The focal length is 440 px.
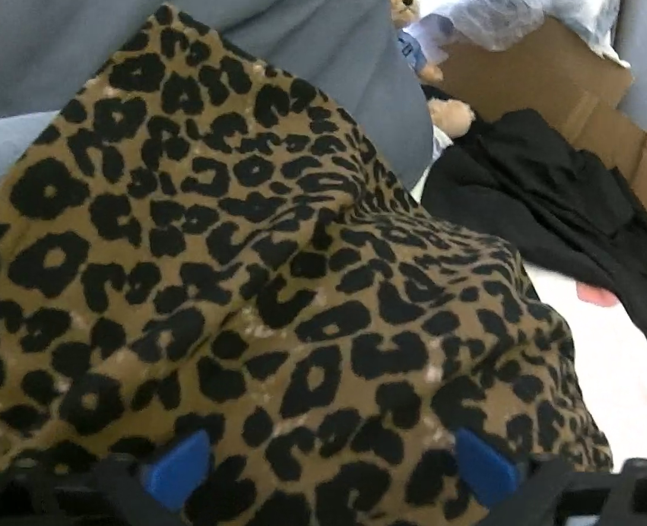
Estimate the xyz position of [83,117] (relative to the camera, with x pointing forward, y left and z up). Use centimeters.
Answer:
(15.2, 9.4, 6.1)

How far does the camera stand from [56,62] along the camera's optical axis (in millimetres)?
163

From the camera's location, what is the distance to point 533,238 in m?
0.396

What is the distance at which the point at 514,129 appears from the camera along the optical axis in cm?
53.0

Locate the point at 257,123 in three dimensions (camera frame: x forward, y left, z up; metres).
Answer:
(0.239, 0.037, 0.079)

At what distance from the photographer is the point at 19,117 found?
14.1 cm

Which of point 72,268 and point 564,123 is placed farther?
point 564,123

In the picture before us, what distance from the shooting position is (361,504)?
0.133m

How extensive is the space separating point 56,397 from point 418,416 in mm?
130

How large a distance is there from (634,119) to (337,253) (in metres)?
0.598

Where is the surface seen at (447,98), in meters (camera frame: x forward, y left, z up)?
(0.614, -0.180, 0.250)

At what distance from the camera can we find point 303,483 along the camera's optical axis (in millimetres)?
135

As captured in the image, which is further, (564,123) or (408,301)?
(564,123)

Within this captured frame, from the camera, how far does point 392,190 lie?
33.1cm

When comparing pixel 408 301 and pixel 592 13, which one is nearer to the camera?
pixel 408 301

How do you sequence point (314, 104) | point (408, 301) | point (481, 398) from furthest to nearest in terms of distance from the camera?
point (314, 104)
point (408, 301)
point (481, 398)

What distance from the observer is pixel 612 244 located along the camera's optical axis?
427 millimetres

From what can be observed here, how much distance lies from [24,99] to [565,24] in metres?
0.619

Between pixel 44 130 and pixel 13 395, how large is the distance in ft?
0.308

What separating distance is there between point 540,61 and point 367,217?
0.482m

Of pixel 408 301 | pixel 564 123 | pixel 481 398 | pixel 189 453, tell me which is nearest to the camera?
pixel 189 453

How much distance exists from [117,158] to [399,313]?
135 millimetres

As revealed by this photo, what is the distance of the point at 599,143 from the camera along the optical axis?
0.546m
